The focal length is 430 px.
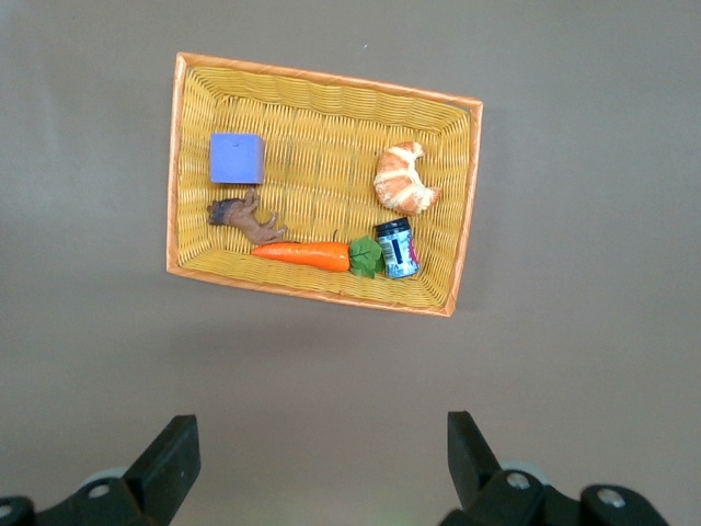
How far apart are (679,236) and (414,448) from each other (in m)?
0.503

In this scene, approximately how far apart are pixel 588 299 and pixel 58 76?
2.710 ft

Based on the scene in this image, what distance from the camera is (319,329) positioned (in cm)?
63.0

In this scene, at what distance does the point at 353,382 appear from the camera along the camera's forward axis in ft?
2.096

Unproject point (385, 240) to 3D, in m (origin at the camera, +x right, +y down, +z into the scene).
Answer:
(0.044, -0.033, 0.580)

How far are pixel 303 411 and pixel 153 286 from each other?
0.292 meters

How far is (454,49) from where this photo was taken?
582 mm

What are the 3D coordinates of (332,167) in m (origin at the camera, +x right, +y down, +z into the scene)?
(-0.029, -0.139, 0.603)

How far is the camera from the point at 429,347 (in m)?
0.633

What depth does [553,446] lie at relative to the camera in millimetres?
652

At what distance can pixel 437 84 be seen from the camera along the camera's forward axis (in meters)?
0.588

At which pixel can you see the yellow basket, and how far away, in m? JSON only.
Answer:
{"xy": [318, 290], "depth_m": 0.574}

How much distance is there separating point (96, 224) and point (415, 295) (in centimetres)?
47.3

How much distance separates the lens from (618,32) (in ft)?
1.896

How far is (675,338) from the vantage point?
63.0 centimetres

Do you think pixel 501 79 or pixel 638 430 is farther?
pixel 638 430

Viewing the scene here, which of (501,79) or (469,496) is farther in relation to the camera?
(501,79)

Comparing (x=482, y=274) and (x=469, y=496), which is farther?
(x=482, y=274)
